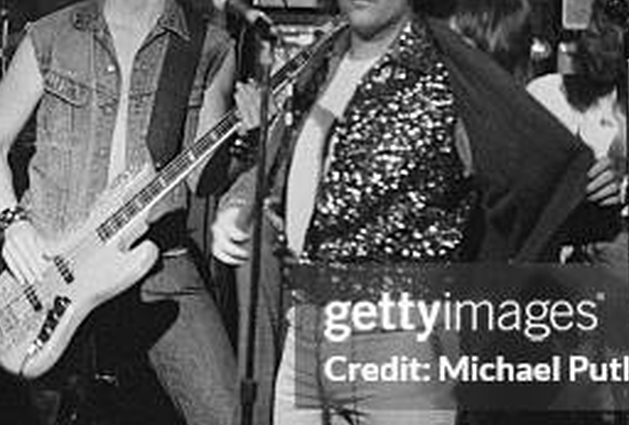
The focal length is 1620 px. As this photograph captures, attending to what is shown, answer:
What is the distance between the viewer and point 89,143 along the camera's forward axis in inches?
194

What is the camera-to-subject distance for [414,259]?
379cm

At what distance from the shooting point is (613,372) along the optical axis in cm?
497

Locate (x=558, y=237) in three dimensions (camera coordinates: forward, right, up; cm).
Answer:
(415, 61, -6)

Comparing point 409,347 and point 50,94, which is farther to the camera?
point 50,94

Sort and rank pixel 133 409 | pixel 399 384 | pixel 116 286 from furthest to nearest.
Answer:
pixel 133 409 → pixel 116 286 → pixel 399 384

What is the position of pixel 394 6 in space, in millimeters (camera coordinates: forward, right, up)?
(4024, 197, 511)

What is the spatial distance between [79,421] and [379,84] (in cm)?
198

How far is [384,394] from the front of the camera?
375cm

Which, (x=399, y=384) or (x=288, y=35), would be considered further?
(x=288, y=35)

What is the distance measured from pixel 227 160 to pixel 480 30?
1007 mm

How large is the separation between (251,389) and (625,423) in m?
1.98

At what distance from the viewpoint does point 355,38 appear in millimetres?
4033

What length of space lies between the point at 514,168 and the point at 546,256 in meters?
0.59

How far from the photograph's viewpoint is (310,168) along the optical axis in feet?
13.0

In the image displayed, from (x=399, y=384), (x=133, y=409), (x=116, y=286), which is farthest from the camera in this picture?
(x=133, y=409)

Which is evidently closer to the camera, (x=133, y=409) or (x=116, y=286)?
(x=116, y=286)

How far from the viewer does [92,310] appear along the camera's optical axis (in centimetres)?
483

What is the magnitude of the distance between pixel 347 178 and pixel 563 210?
506 mm

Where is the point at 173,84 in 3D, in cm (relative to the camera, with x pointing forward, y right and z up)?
(491, -43, 39)

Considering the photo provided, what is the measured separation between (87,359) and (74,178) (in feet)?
2.16

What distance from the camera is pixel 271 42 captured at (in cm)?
379

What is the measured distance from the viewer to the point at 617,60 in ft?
16.8
